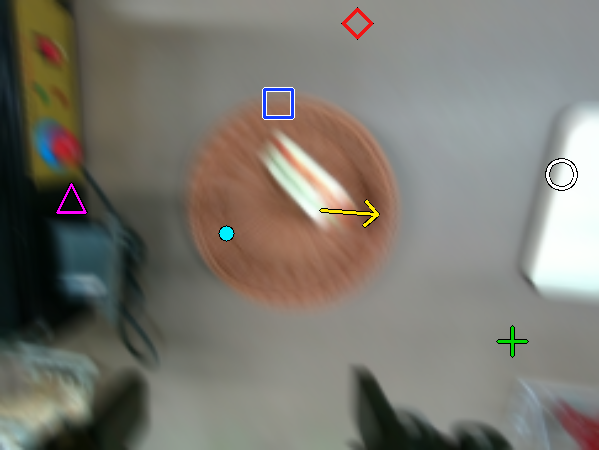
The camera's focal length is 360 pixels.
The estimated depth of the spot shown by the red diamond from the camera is 0.500 metres.
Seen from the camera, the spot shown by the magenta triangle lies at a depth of 0.547 metres.
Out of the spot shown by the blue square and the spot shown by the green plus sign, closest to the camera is the spot shown by the blue square.
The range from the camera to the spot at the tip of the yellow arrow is 0.520 metres.
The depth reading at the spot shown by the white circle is 0.523 metres.
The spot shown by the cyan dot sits 0.560 metres from the camera.
